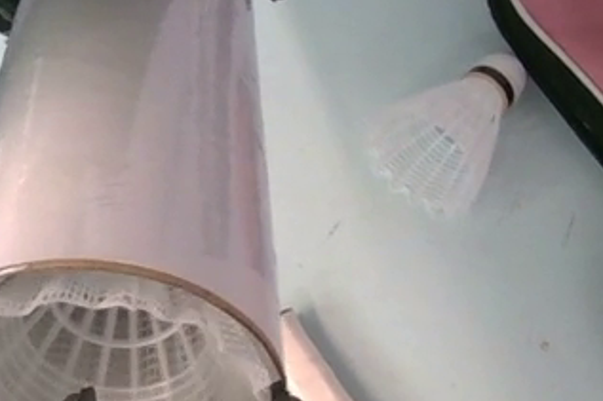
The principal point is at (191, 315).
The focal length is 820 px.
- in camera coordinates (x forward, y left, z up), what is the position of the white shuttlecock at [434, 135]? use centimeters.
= (37.2, -11.0, 8.2)
